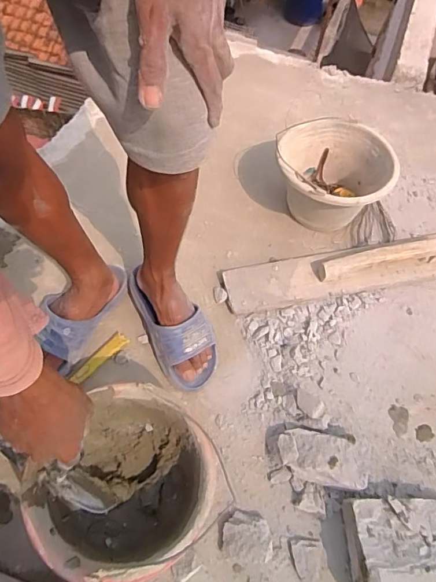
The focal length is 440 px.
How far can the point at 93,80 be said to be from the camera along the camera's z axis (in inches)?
17.62

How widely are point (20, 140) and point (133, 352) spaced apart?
44.6 cm

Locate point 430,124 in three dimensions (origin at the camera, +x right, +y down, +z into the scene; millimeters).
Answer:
(610, -478, 1253)

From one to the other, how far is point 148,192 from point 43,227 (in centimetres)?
17.4

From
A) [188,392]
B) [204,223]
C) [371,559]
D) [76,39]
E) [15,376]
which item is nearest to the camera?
[15,376]

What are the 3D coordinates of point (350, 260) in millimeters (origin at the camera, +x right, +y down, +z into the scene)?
(273, -64, 898)

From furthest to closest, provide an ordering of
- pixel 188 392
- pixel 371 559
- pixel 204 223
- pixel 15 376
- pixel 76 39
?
pixel 204 223, pixel 188 392, pixel 371 559, pixel 76 39, pixel 15 376

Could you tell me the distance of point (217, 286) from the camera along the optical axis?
36.57 inches

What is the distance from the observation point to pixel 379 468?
76.3 centimetres

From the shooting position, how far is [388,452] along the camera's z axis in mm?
780

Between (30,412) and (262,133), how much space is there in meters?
0.982

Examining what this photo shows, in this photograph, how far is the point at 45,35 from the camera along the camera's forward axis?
950mm

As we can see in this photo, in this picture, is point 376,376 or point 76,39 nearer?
point 76,39

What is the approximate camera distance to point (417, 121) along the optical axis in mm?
1262

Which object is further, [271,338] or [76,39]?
[271,338]

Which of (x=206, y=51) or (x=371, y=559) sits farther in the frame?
(x=371, y=559)

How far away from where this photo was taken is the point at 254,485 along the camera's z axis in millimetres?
733

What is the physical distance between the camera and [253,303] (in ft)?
2.922

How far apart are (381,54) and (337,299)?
6.212 feet

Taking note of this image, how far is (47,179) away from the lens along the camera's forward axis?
579mm

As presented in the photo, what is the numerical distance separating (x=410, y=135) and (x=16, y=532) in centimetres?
130.5

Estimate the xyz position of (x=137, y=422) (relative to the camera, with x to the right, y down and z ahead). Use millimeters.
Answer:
(-126, 205, 683)

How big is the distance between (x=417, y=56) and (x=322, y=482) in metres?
1.366
